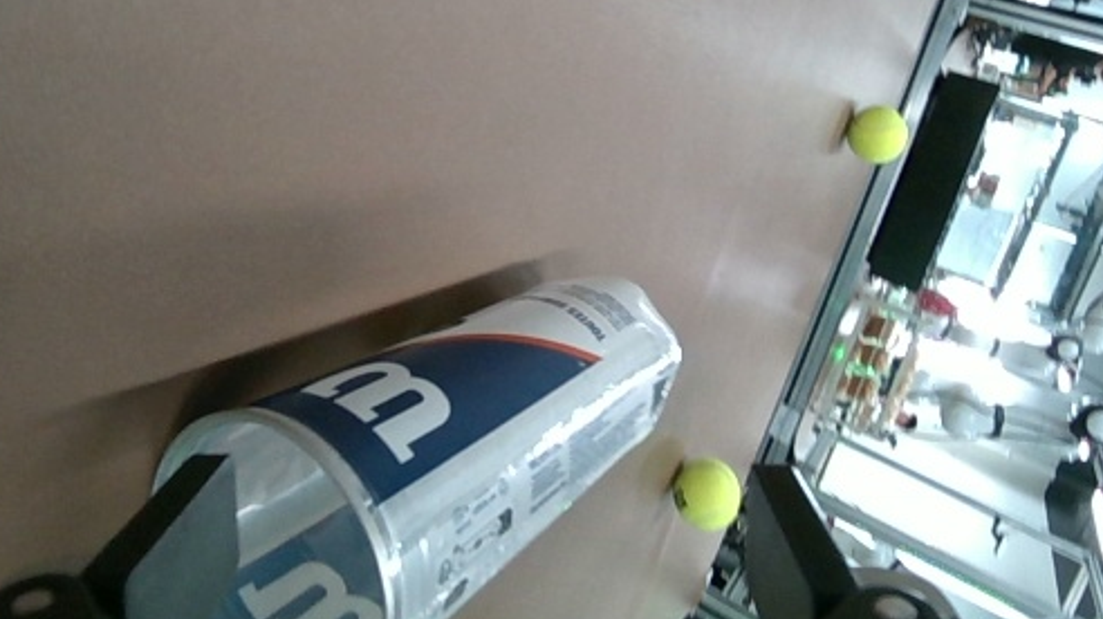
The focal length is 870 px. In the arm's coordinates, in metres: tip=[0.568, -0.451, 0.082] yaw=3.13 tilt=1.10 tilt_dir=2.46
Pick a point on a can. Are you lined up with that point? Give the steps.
Can: at (397, 476)
Spot straight below the gripper: (184, 326)
Gap right in the picture ≈ 0.005 m
Gap up in the picture ≈ -0.023 m
Picture right, in the arm's axes = (cos(yaw), sin(yaw)) = (cos(3.13), sin(3.13)) = (-1.000, 0.012)
Picture up, in the arm's axes = (-sin(yaw), cos(yaw)) = (-0.012, -1.000)
Move = gap right · picture right + gap up · picture up = 0.005 · (-1.000, 0.012) + (-0.023) · (-0.012, -1.000) = (-0.005, 0.023) m
New position = tip + move = (0.568, -0.451) + (-0.005, 0.023) = (0.563, -0.428) m
Length of the move = √((-0.005)² + 0.023²) = 0.024 m
Lined up (within 0.02 m)? 0.024 ≥ 0.02, so no
